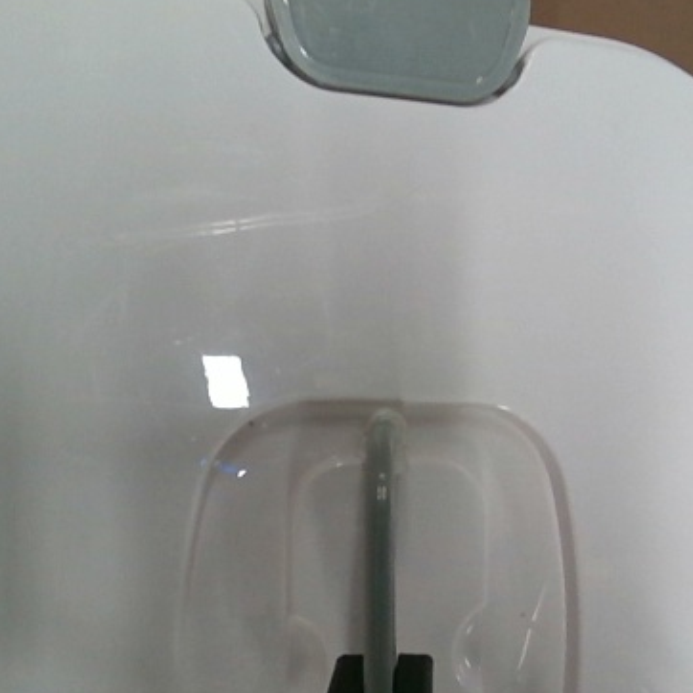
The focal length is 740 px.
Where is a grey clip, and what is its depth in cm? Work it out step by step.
Pixel: (358, 29)
Endpoints: (269, 14), (518, 56)
Size in the image = sqrt((518 - 269)^2 + (56 - 14)^2) = 253 px
Real size: about 6.2 cm
Distance from the camera = focal length * real size / size in the image = 740 * 6.2 / 253 = 18.1 cm
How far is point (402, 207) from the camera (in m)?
0.20
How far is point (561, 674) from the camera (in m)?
0.21
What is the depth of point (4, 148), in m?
0.16
